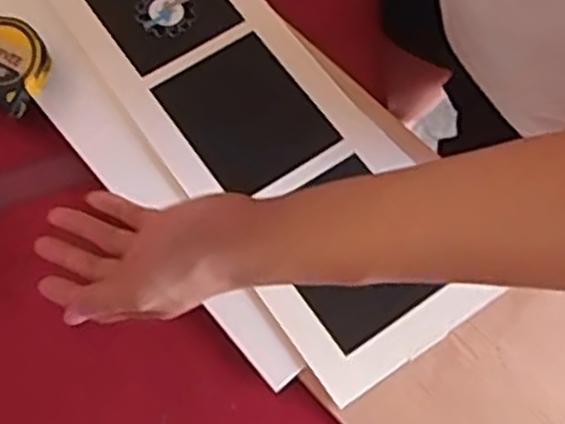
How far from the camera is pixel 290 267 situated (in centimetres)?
43.2

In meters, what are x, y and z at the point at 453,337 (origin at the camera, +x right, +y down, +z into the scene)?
(0.112, 0.084, 0.568)

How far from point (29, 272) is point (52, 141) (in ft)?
0.33

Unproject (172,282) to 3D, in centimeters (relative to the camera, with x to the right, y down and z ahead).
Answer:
(-6.4, 3.9, 43.8)

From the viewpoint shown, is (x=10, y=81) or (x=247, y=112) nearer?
(x=10, y=81)

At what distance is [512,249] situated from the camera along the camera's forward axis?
383 mm

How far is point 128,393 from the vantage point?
1.732 ft

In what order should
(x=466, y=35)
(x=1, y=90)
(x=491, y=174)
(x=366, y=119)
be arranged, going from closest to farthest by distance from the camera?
1. (x=491, y=174)
2. (x=466, y=35)
3. (x=1, y=90)
4. (x=366, y=119)

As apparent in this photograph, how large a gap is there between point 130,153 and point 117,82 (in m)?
0.06

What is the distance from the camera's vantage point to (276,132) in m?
0.62

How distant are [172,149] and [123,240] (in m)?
0.11

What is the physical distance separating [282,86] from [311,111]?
3.1 cm

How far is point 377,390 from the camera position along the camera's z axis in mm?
545

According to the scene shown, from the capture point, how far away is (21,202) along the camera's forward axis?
559 mm

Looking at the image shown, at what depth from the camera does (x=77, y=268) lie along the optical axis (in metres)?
0.52

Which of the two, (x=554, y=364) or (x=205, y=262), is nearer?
(x=205, y=262)

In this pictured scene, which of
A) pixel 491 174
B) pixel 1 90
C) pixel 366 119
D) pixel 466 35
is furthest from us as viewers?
pixel 366 119

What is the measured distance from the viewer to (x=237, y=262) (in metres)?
0.43

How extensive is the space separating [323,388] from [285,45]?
27.1 cm

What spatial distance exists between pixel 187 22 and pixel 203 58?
0.113ft

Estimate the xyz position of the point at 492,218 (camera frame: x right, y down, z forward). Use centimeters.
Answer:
(9.5, 0.2, 38.3)

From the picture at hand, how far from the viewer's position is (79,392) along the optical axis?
1.717 ft
